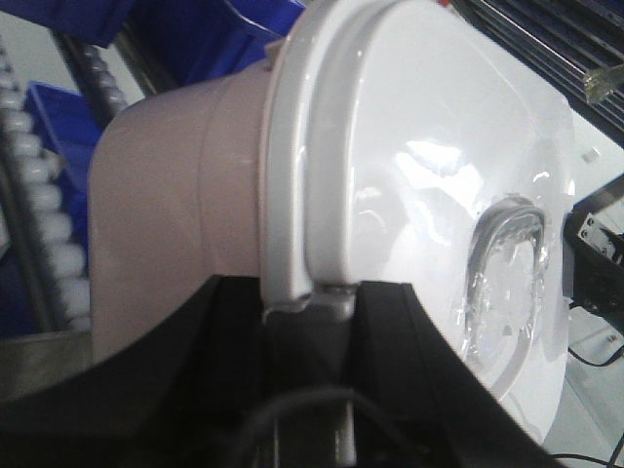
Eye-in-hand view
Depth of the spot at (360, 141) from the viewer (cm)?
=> 11.7 centimeters
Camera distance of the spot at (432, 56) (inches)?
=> 5.7 inches
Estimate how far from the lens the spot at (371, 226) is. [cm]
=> 12.0 centimeters
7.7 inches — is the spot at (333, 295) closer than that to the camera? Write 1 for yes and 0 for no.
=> 1
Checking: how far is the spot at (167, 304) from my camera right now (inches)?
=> 6.0 inches
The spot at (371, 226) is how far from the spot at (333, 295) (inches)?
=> 0.8 inches
